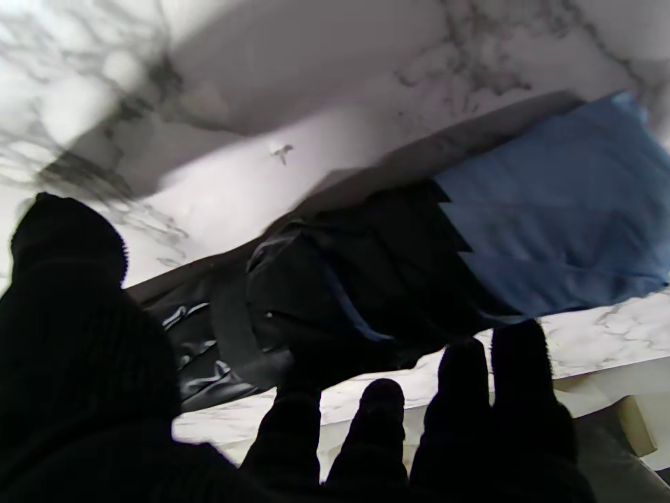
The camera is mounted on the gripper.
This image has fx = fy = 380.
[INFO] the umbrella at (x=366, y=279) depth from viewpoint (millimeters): 98
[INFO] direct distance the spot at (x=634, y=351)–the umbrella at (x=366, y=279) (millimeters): 380
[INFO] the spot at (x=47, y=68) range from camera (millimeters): 76
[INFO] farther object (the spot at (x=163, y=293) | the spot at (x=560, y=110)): spot at (x=163, y=293)
